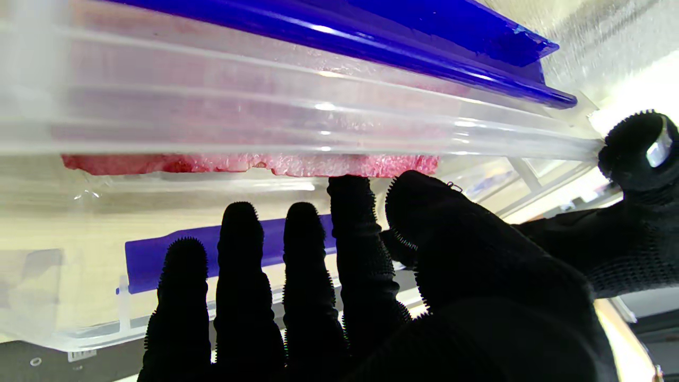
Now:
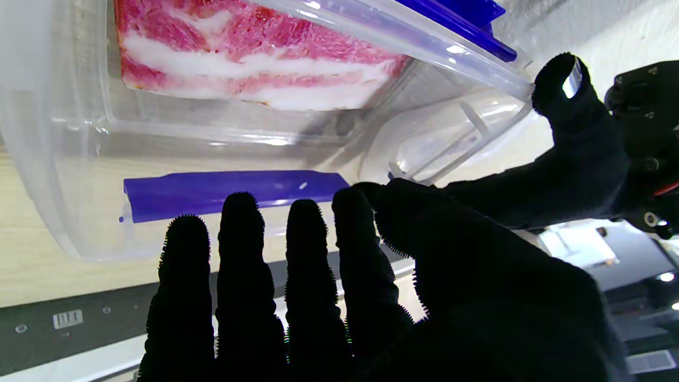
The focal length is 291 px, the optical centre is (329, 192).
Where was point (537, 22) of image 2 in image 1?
[588, 50]
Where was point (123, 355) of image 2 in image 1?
out of view
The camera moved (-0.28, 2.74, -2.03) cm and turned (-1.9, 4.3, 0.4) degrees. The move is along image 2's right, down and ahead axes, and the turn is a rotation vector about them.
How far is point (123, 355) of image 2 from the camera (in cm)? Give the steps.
Same point in image 1: out of view, so can't triangulate
Depth ≈ 34.8 cm
